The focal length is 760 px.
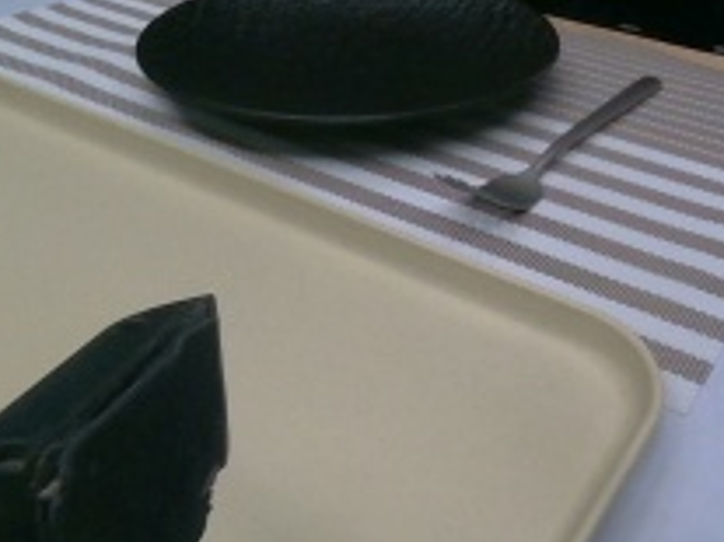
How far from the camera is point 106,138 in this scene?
0.339m

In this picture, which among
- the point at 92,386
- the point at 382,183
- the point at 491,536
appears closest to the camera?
the point at 92,386

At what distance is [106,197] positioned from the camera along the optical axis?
31.0 cm

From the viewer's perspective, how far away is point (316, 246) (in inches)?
10.85

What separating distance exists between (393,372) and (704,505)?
9.3 cm

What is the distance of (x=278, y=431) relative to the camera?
0.208 meters

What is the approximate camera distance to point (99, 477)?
0.223ft

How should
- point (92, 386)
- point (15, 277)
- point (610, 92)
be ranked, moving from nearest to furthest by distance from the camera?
point (92, 386)
point (15, 277)
point (610, 92)

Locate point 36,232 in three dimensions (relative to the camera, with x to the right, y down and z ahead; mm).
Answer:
(-114, -13, 291)

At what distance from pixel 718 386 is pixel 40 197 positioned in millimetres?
255

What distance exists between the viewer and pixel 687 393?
21.2 cm

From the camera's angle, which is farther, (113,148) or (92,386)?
(113,148)

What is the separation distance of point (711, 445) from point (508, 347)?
0.213 feet

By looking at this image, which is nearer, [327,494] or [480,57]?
[327,494]

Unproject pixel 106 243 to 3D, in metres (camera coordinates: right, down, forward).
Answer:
(-0.088, -0.010, 0.284)

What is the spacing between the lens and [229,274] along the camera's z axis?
266 millimetres

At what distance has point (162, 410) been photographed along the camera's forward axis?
0.077 meters

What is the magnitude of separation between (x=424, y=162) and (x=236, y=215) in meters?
0.086

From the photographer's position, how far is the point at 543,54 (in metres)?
0.368

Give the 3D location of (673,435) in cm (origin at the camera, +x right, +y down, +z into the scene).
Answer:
(8.6, 4.6, 20.0)

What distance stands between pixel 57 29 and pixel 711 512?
439mm

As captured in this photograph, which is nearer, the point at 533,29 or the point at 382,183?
the point at 382,183

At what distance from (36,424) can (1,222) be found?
0.254 m
